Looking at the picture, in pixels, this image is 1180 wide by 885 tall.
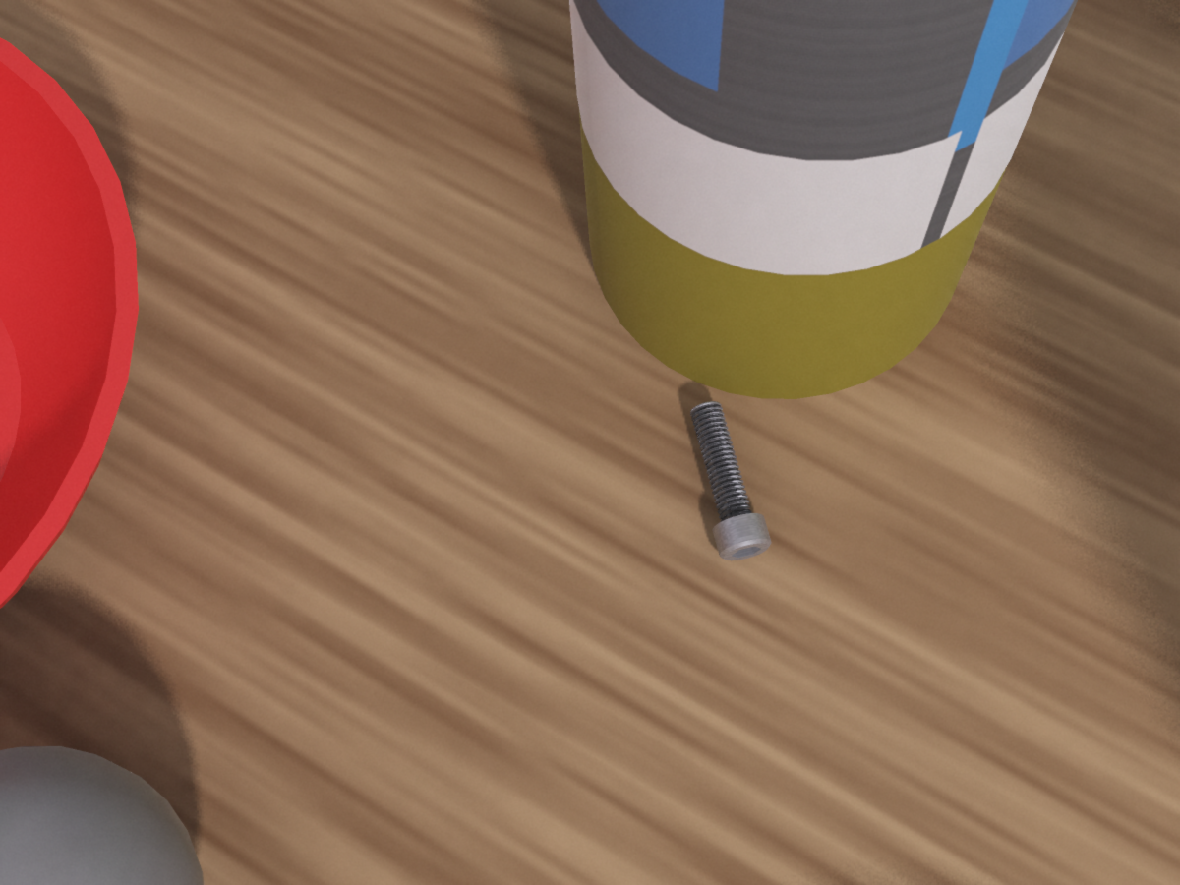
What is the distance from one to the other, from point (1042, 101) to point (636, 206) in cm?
9.0

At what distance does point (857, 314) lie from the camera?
19.6 centimetres

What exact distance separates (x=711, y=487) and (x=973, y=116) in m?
0.07

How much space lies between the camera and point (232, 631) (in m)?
0.21

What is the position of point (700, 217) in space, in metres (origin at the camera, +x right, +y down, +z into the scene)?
(0.014, -0.028, 0.177)

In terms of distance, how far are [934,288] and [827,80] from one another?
64 mm

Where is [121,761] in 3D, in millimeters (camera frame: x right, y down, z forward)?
(-66, 45, 204)

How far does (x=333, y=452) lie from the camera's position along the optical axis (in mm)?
220

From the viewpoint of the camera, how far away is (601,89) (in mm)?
172

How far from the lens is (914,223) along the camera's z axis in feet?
0.58

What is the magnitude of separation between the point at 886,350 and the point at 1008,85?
62mm

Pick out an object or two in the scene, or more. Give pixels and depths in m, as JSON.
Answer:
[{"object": "bolt", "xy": [728, 488], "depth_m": 0.209}]

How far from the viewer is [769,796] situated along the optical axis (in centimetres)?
19.8

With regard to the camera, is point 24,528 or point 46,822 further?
point 24,528

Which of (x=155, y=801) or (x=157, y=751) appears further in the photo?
(x=157, y=751)

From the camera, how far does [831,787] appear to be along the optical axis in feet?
0.65

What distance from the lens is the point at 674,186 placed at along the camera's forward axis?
17.4 cm

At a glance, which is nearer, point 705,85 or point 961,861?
point 705,85
